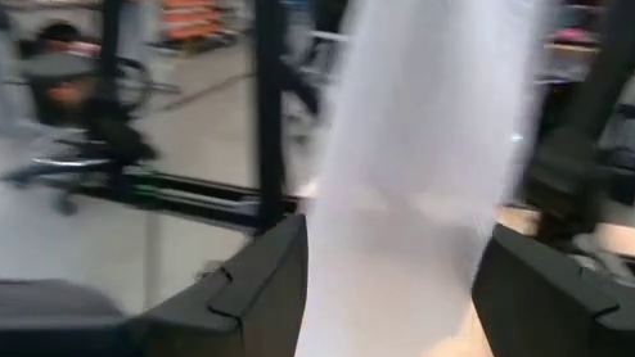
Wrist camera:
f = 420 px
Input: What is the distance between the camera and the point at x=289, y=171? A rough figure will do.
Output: 0.56 meters
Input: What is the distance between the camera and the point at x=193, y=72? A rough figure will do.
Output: 3.91 meters
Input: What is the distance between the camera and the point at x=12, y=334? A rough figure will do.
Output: 0.04 meters
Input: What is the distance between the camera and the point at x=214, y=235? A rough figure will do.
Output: 1.71 meters
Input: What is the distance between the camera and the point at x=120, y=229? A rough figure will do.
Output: 1.73 meters
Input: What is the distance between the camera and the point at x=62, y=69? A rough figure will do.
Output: 1.73 meters
